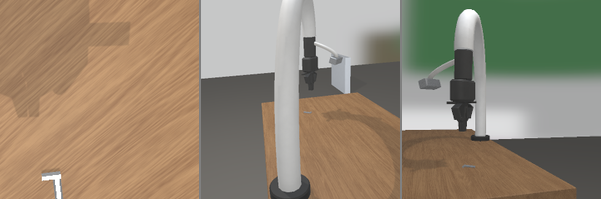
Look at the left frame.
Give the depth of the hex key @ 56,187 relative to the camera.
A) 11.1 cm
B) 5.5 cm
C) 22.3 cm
C
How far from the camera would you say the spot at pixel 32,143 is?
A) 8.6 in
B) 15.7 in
A
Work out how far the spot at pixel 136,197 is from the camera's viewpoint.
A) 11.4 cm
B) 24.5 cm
B
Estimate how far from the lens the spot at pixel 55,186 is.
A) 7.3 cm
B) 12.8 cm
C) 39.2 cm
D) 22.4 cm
D
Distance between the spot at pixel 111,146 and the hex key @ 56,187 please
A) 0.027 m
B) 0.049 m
B
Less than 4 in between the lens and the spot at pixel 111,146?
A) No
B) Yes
A
